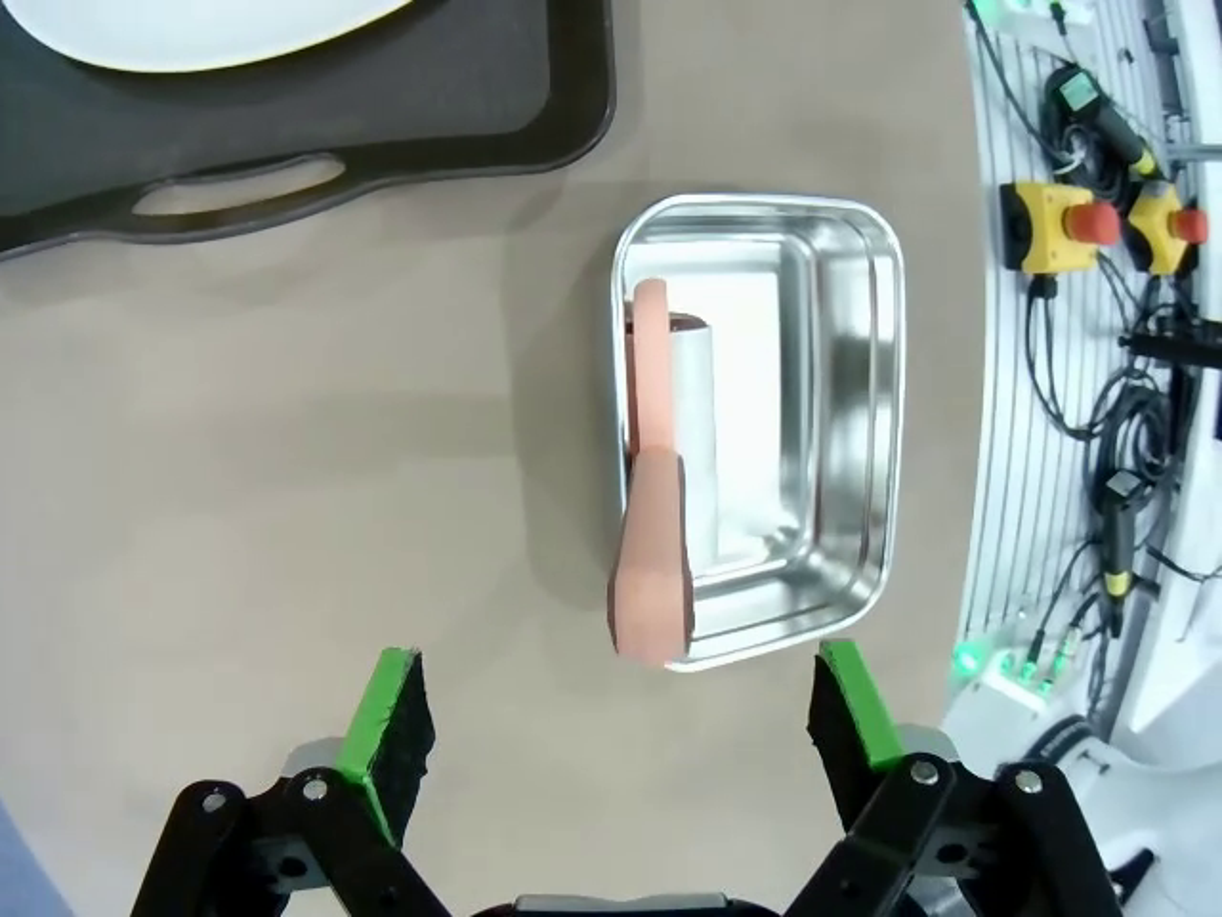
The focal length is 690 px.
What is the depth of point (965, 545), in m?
0.392
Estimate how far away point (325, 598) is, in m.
0.279
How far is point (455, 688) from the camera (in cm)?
30.9
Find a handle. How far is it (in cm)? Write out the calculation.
Location: (650, 562)
Opposite edges: (649, 279), (649, 665)
Size in pixels = 665 - 279 = 386 px
Actual size ≈ 13.0 cm
Depth = focal length * actual size / size in pixels = 690 * 13.0 / 386 = 23.2 cm
